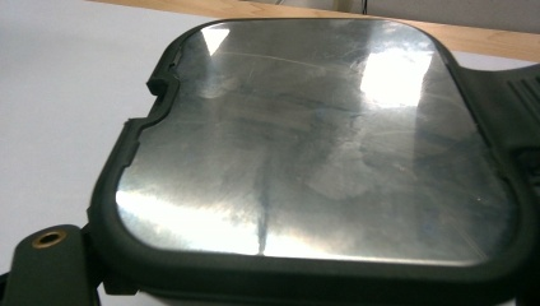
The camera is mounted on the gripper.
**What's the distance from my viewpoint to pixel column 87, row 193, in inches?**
6.0

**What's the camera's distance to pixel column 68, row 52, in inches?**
9.8

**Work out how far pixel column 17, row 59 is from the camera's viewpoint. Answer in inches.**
9.7

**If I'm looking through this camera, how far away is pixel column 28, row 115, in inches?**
7.7

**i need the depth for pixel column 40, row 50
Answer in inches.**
10.0

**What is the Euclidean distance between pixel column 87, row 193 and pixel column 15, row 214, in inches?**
1.4

